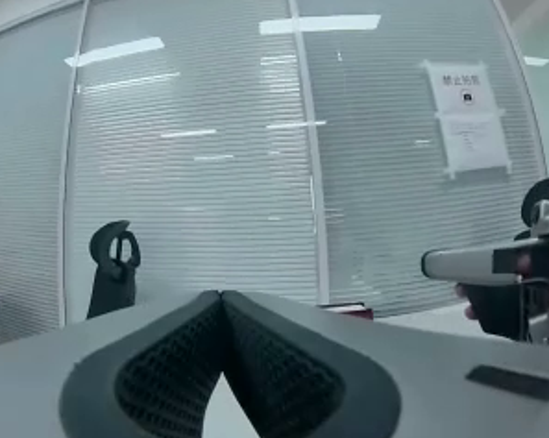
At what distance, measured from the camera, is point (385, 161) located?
1.039 meters

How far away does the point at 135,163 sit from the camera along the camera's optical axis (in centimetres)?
103.0

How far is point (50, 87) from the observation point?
3.331ft

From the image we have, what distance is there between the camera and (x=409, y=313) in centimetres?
105.5

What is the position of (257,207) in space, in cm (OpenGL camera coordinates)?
(-6.0, 4.0, -103.5)

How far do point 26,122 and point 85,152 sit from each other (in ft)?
1.534

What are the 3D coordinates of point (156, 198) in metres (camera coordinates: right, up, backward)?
(-0.463, 0.069, -1.034)

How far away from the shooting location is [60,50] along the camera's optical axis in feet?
3.317

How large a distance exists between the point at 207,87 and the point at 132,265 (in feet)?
2.447

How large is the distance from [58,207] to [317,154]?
114.1 centimetres

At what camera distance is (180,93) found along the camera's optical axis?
3.360 ft

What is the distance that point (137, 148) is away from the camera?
1028mm

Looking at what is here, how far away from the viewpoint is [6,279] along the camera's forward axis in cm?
104.9

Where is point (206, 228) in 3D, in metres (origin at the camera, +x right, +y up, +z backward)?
(-0.254, -0.040, -1.036)

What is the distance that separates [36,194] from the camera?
1031 mm

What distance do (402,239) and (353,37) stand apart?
2.756 ft

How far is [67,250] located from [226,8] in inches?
52.46

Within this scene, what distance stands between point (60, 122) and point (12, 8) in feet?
3.815
